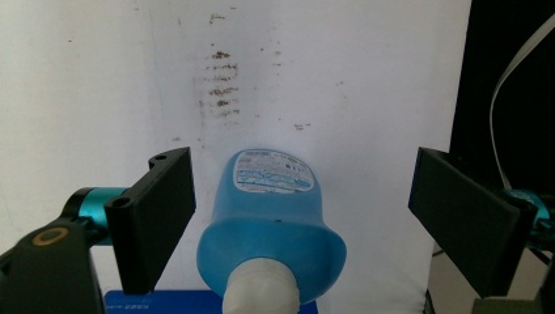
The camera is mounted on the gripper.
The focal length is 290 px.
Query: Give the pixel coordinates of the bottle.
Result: [274, 221]
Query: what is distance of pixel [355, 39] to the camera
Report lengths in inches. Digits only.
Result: 10.7
